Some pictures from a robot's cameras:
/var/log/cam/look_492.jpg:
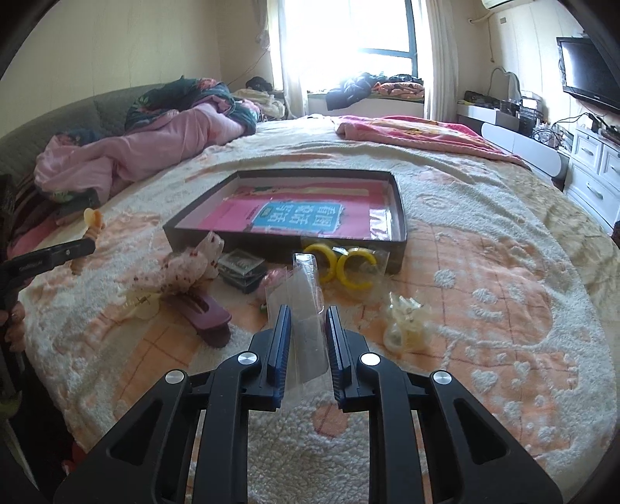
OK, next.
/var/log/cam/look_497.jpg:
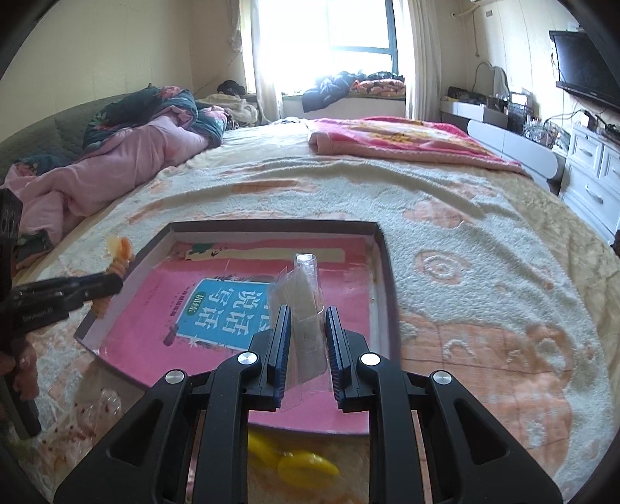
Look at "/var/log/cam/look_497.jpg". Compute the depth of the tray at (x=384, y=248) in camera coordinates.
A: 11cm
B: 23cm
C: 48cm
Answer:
B: 23cm
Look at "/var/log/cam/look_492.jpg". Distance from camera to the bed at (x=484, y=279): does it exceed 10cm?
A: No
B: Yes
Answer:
B: Yes
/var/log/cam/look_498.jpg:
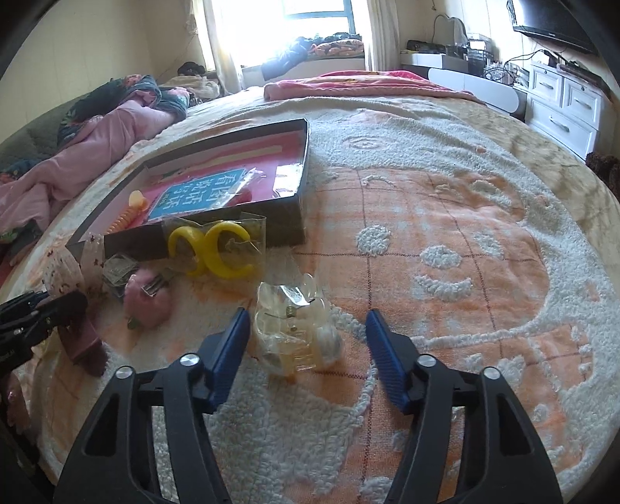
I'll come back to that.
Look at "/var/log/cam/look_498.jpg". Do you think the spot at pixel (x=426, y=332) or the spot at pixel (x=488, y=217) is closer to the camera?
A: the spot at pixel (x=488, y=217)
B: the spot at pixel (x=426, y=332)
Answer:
B: the spot at pixel (x=426, y=332)
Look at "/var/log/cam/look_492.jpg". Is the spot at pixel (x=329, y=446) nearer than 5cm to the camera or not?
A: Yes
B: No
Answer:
B: No
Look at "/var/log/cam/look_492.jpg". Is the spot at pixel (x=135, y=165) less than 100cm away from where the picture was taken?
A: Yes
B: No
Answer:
A: Yes
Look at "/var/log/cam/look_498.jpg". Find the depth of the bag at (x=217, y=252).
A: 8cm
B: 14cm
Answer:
B: 14cm
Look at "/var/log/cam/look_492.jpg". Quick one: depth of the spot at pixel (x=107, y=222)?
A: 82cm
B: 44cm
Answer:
B: 44cm
